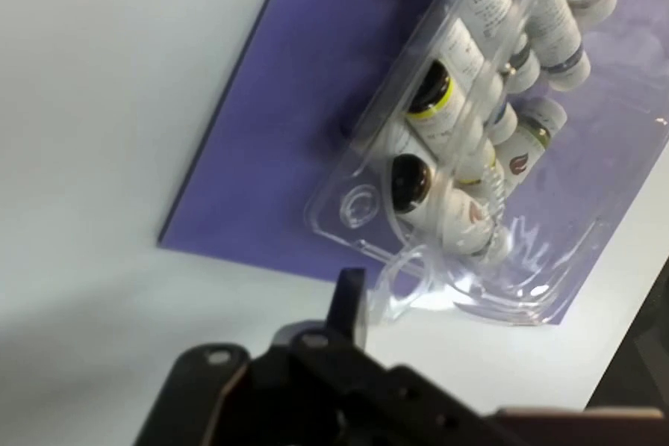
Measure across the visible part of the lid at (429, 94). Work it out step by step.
Physical size ≈ 1.9 cm
Opposite edges: (419, 112), (444, 68)
Size in pixels = √((444 − 419)² + (112 − 68)²) = 51 px
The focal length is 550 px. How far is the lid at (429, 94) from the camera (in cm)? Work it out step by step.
Depth = focal length × physical size / size in pixels = 550 × 1.9 / 51 = 20.5 cm
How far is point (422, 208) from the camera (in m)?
0.21
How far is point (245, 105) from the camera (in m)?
0.20
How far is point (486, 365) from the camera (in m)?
0.40
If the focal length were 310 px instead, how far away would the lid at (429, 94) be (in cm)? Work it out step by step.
Depth = focal length × physical size / size in pixels = 310 × 1.9 / 51 = 11.5 cm
